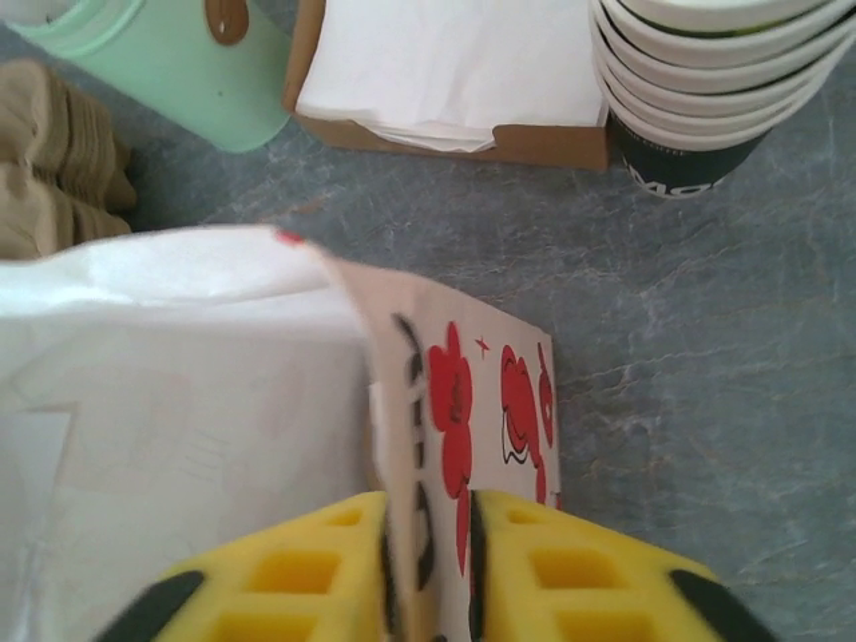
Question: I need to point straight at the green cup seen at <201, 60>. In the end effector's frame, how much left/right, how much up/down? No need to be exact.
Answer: Left 15 centimetres, then up 7 centimetres.

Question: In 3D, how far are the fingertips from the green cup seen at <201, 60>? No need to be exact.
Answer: Approx. 34 centimetres.

